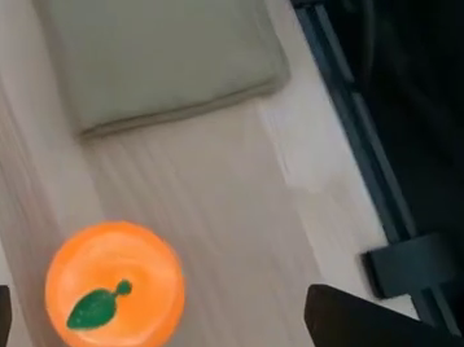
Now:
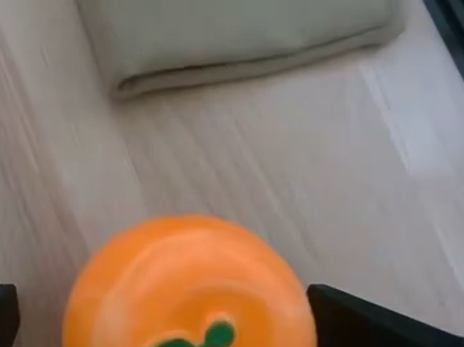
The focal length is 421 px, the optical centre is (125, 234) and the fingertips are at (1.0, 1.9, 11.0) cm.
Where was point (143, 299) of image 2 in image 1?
[83, 269]
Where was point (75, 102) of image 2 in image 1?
[55, 140]
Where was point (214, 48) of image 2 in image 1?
[148, 103]
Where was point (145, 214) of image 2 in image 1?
[101, 213]
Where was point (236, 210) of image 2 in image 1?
[162, 210]
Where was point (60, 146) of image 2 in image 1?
[45, 170]
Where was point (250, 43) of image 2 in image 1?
[173, 100]
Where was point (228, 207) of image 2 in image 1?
[157, 207]
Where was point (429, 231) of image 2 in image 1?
[298, 224]
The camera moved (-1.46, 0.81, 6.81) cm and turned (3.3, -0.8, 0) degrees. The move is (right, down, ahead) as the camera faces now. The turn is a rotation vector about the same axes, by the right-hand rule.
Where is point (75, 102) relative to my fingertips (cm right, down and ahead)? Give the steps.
In image 1: (55, 140)
Lens distortion: small
Corrected for the turn = (55, 140) rotated by (-3.3, 0.8, 0) degrees = (62, 165)
Disparity in y = 165 - 102 = 63 px
Pixels from centre = 165 - 234 = -69 px
Depth = (focal length * move down - pixels from centre * move ahead) / disparity = (421 * 0.81 - (-69) * 6.81) / 63 = (341.01 - (-469.89)) / 63 = 810.9 / 63 = 12.9 cm
Right of the camera = (x - centre x) * depth / focal length = (75 - 125) * 12.9 / 421 = -1.5 cm
Down from the camera = (y - centre y) * depth / focal length = (102 - 234) * 12.9 / 421 = -4.0 cm
From the fingertips = (right, down, depth) - fingertips = (-1.5, -4.0, 12.9) - (1.0, 1.9, 11.0) = (-2.5, -5.9, 1.9) cm
Is that point where the fingertips would close? no
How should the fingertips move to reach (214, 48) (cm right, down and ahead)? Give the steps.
In image 1: (148, 103)
Lens distortion: small
Corrected for the turn = (148, 103) rotated by (-3.3, 0.8, 0) degrees = (153, 129)
Disparity in y = 129 - 48 = 81 px
Pixels from centre = 129 - 234 = -105 px
Depth = (focal length * move down - pixels from centre * move ahead) / disparity = (421 * 0.81 - (-105) * 6.81) / 81 = (341.01 - (-715.05)) / 81 = 1056.06 / 81 = 13.0 cm
Right of the camera = (x - centre x) * depth / focal length = (214 - 125) * 13.0 / 421 = 2.7 cm
Down from the camera = (y - centre y) * depth / focal length = (48 - 234) * 13.0 / 421 = -5.7 cm
From the fingertips = (right, down, depth) - fingertips = (2.7, -5.7, 13.0) - (1.0, 1.9, 11.0) = (1.7, -7.6, 2.0) cm
Is that point where the fingertips would close? no
